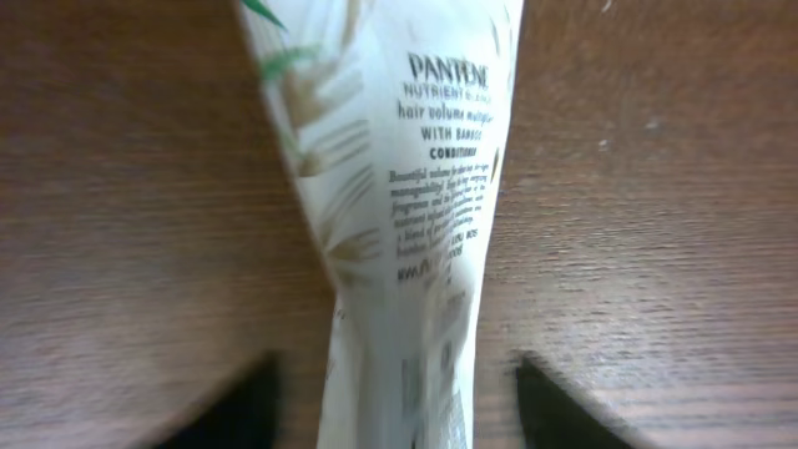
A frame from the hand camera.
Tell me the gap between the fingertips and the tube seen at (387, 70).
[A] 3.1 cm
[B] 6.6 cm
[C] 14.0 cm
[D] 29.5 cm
B
